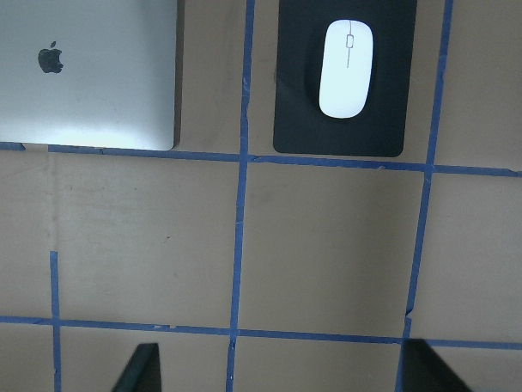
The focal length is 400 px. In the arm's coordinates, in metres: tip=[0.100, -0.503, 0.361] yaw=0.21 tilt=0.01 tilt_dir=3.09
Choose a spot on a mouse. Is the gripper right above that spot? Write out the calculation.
Mouse: at (347, 62)
Spot straight below the gripper: (261, 220)
Error right in the picture ~ 0.104 m
Error up in the picture ~ 0.190 m
Picture right, in the arm's axes = (cos(yaw), sin(yaw)) = (cos(0.21), sin(0.21)) = (0.978, 0.208)
Picture up, in the arm's axes = (-sin(yaw), cos(yaw)) = (-0.208, 0.978)
Move = error right * picture right + error up * picture up = 0.104 * (0.978, 0.208) + 0.190 * (-0.208, 0.978) = (0.062, 0.207) m
Goal = tip + move = (0.100, -0.503) + (0.062, 0.207) = (0.162, -0.296) m
Length of the move = sqrt(0.062**2 + 0.207**2) = 0.216 m
Lined up (within 0.02 m)? 0.216 >= 0.02, so no
